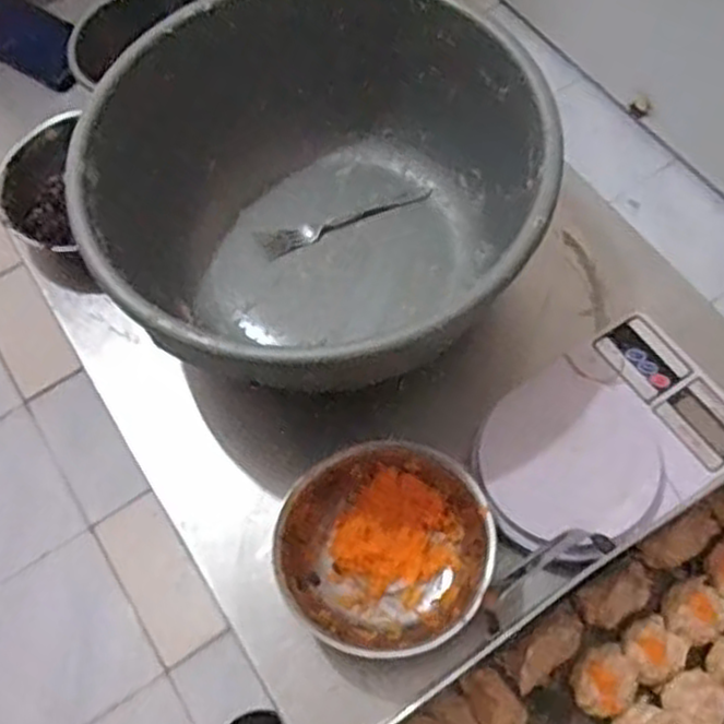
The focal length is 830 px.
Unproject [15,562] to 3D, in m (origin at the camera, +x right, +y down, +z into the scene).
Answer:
(-0.636, 0.369, 1.531)

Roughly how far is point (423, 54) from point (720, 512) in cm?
47.1

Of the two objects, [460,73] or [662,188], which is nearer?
[460,73]

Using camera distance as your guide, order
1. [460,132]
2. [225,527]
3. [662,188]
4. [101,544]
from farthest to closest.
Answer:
[662,188], [101,544], [460,132], [225,527]

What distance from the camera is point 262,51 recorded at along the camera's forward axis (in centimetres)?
76.7

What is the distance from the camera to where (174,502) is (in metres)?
0.705

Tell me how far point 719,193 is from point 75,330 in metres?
1.477

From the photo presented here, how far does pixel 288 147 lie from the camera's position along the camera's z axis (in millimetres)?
817

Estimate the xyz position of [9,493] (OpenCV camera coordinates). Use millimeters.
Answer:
(-673, 250, 1590)

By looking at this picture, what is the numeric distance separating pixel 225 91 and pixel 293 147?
0.088 meters

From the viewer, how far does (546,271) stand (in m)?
0.755

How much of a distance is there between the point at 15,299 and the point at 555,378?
141.3 centimetres

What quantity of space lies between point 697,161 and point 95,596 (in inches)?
59.50

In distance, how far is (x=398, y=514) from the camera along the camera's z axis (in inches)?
26.00

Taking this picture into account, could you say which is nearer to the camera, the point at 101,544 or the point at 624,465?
the point at 624,465

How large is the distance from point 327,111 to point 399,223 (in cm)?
13.5

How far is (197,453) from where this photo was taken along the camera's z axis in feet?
2.356

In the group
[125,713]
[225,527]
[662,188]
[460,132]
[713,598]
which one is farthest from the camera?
[662,188]

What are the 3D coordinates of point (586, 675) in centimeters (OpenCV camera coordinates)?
(15.8, 22.0, 58.2)

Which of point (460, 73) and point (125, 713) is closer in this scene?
point (460, 73)

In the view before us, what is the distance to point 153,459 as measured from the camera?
28.69 inches

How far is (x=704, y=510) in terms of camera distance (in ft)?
2.074

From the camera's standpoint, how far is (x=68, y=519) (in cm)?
155.1
